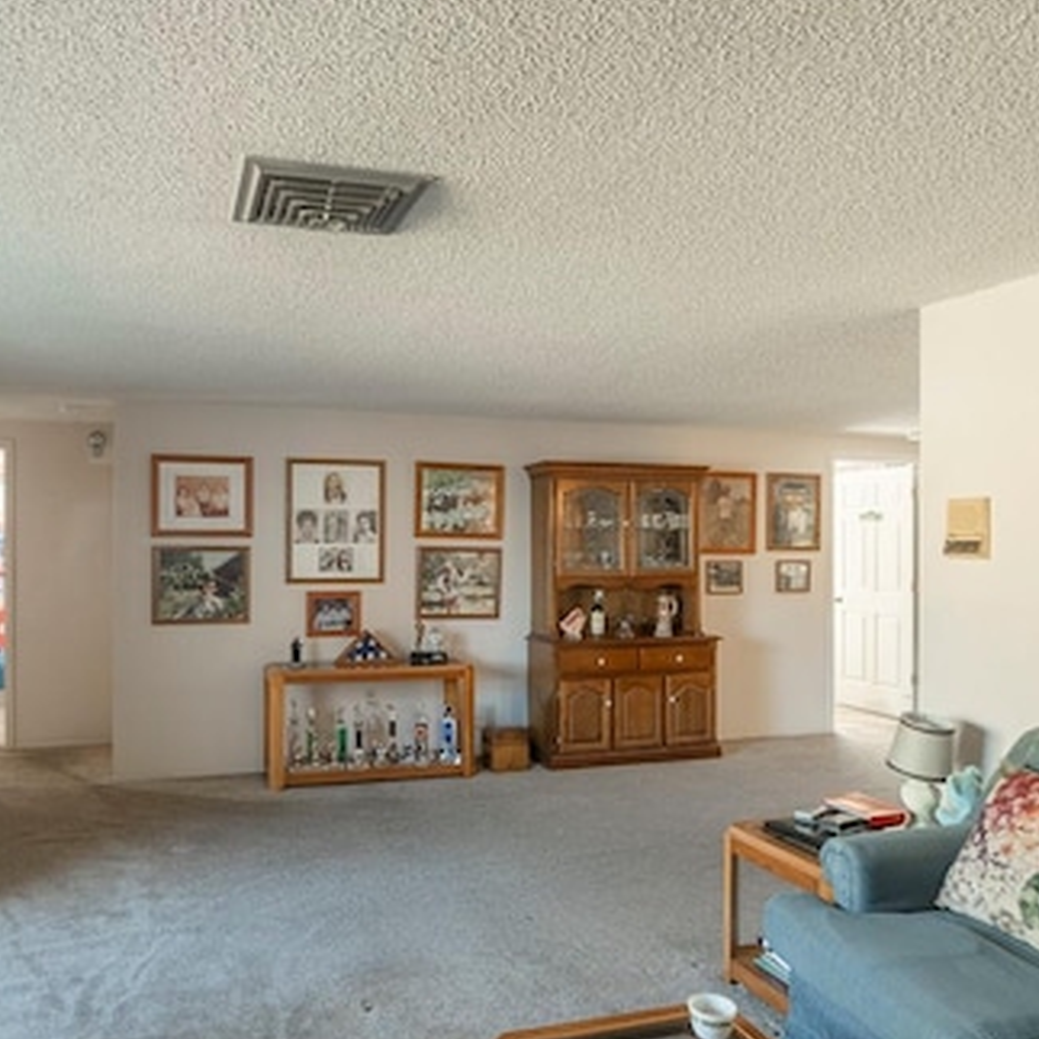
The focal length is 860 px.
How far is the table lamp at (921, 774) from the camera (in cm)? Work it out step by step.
Edges: (938, 720), (910, 821)
True span ≈ 35.6 cm
Span in pixels = √((938 − 910)² + (821 − 720)²) = 105 px
Distance from the camera = focal length × true span ÷ span in pixels = 860 × 35.6 ÷ 105 = 291.6 cm
